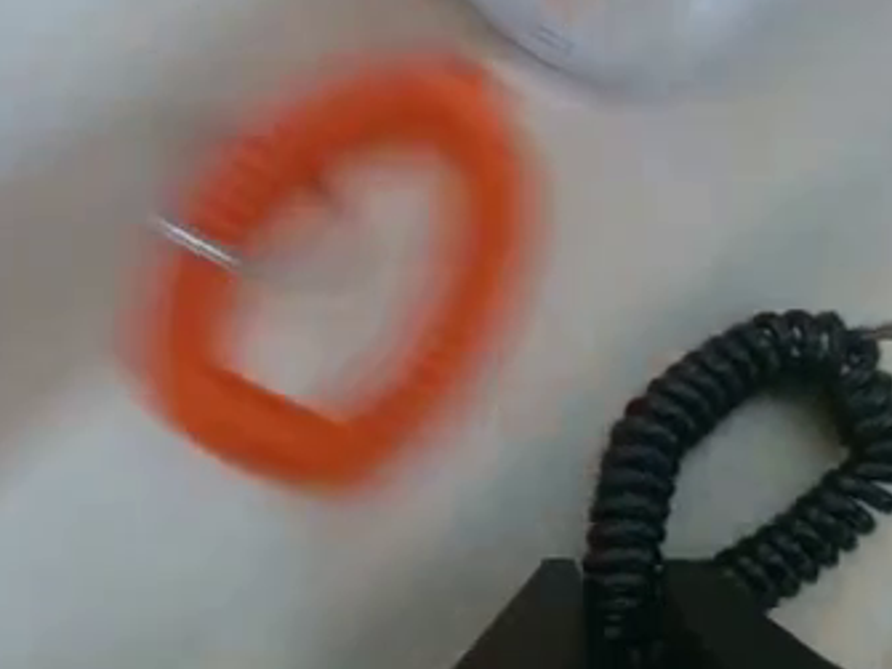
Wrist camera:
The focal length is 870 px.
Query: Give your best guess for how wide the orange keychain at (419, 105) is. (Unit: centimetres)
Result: ~3.8 centimeters.
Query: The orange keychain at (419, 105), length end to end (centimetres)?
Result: ~5.5 centimeters.
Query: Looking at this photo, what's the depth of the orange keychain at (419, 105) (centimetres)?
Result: ~10.2 centimeters.
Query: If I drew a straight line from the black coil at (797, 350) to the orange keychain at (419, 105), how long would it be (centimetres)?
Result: ~5.3 centimeters.
